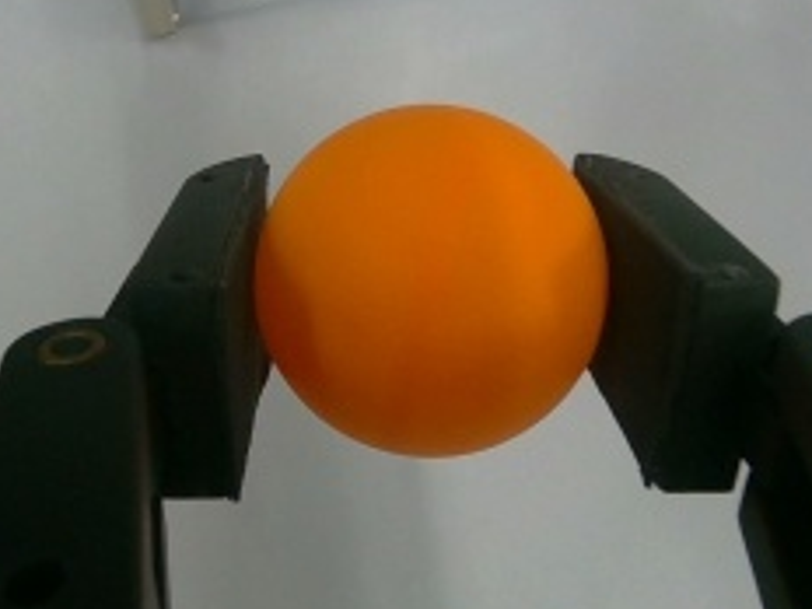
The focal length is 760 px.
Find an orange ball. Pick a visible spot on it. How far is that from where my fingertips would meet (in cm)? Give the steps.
Where the fingertips would meet: pixel (426, 278), depth ≈ 11.2 cm
Orange ball: pixel (432, 274), depth ≈ 8.3 cm
Forward = object depth − fingertip depth = 8.3 − 11.2 = -2.9 cm
Right of the fingertips ≈ -0.2 cm
Down from the fingertips ≈ -0.2 cm
Straight-line distance = √(forward² + right² + down²) = √((-2.9)² + (-0.2)² + (-0.2)²) = 2.9 cm
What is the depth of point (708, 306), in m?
0.075
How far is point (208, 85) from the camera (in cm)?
23.8
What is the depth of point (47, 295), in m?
0.233
